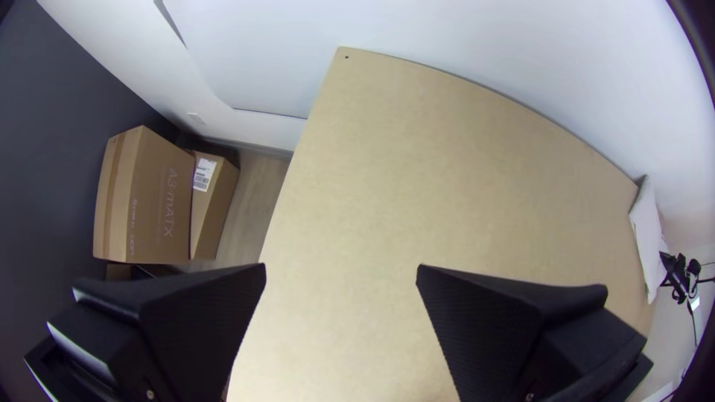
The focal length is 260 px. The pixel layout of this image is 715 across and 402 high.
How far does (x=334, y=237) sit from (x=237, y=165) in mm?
1140

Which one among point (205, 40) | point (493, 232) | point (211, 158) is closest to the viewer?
point (493, 232)

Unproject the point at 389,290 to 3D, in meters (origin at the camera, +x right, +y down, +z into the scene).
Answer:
(0.067, 0.121, 0.340)

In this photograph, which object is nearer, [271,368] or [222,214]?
[271,368]

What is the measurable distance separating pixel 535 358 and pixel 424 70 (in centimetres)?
47.5

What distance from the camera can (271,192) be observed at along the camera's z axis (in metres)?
1.29

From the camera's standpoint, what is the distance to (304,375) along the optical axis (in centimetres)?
31.7

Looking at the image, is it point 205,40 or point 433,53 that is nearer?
point 433,53

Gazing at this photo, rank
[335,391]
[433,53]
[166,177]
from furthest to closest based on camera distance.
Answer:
[166,177], [433,53], [335,391]

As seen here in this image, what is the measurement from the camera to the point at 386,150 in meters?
0.38

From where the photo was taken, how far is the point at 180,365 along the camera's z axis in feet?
0.15

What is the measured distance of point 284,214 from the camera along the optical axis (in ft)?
1.20

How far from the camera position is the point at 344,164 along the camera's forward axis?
1.239 feet

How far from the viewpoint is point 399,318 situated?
13.03 inches

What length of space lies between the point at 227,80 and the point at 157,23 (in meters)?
0.29

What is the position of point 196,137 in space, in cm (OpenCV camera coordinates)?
(-84.5, -39.0, 129.8)

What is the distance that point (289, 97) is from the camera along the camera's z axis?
675 mm

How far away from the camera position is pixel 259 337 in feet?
1.08

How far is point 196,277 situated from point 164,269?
4.779 feet

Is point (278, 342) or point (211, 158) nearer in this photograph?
point (278, 342)

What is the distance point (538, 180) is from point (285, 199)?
0.44m

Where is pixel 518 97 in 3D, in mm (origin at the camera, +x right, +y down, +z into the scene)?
(360, -217, 400)

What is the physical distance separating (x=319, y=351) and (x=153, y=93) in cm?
111.7
